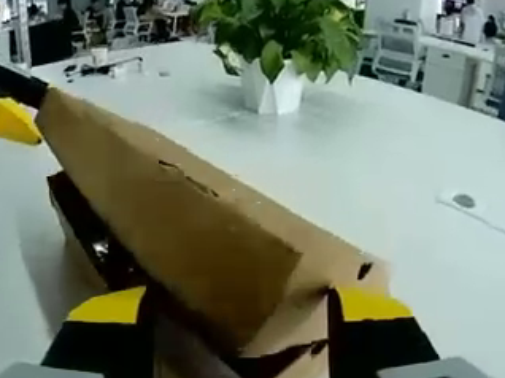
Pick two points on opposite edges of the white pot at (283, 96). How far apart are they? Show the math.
True size ≈ 13.2 cm
Edges: (243, 86), (302, 86)
Size in the image = 302 − 243 = 59 px
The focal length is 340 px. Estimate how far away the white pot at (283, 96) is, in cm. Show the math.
Distance from the camera = focal length × true size / size in the image = 340 × 13.2 / 59 = 76.1 cm
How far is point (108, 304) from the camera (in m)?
0.092
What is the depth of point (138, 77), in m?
1.068
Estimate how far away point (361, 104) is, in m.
0.841
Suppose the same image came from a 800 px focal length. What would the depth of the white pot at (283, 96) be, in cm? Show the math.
Distance from the camera = focal length × true size / size in the image = 800 × 13.2 / 59 = 179.0 cm
